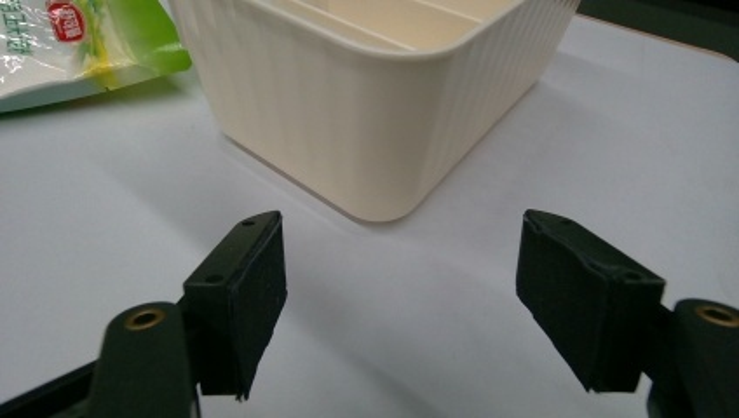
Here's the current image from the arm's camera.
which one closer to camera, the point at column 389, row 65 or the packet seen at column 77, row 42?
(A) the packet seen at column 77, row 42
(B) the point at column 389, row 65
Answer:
B
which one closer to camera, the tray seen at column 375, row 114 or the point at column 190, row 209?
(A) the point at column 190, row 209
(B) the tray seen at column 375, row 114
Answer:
B
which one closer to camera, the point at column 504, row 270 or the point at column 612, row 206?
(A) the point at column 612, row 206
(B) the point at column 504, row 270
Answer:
B
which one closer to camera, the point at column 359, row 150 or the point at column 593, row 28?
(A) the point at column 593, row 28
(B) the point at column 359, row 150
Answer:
B
